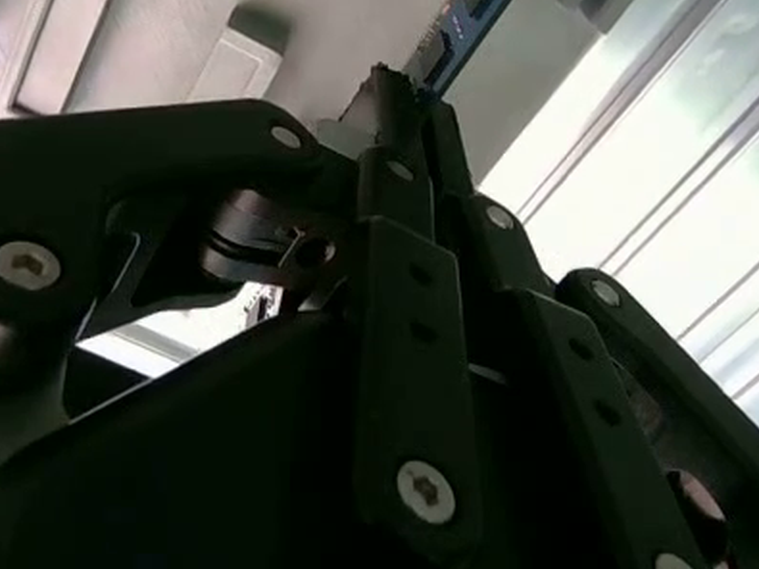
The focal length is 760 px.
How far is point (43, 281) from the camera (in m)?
0.074
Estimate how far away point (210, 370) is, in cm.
7.7
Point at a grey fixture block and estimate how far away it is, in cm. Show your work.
Pixel: (68, 6)
Endpoints: (26, 7), (95, 36)
Apparent size = √((95 - 26)² + (36 - 7)²) = 75 px
Actual size ≈ 1.8 cm
Distance = focal length × actual size / apparent size = 760 × 1.8 / 75 = 18.2 cm
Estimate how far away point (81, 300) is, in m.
0.075
